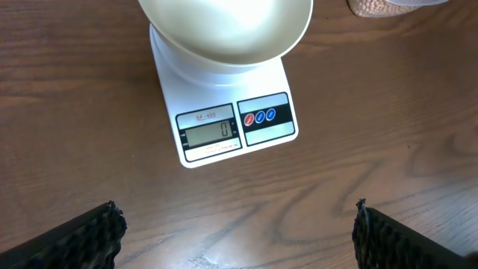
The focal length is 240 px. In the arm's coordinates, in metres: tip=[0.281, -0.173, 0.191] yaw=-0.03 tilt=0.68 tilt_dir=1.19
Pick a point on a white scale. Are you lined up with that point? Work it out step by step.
White scale: pixel (233, 119)
Going straight down, the gripper lands at: (194, 191)
Offset right in the image ≈ 0.039 m
Offset up in the image ≈ 0.084 m
Image right, in the arm's axes = (cos(yaw), sin(yaw)) = (cos(-0.03), sin(-0.03)) = (1.000, -0.030)
Image up, in the arm's axes = (-sin(yaw), cos(yaw)) = (0.030, 1.000)
Move = offset right · image right + offset up · image up = 0.039 · (1.000, -0.030) + 0.084 · (0.030, 1.000) = (0.042, 0.083) m
Target = tip + move = (0.281, -0.173) + (0.042, 0.083) = (0.323, -0.090) m
Length of the move = √(0.042² + 0.083²) = 0.093 m
Lined up (within 0.02 m)? 0.093 ≥ 0.02, so no
